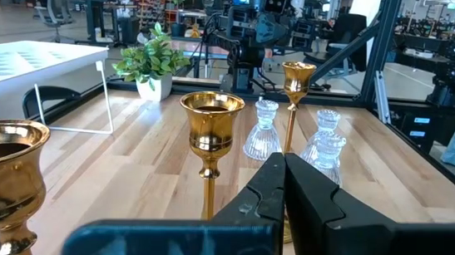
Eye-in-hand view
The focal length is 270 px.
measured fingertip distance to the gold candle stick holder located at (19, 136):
11.0 cm
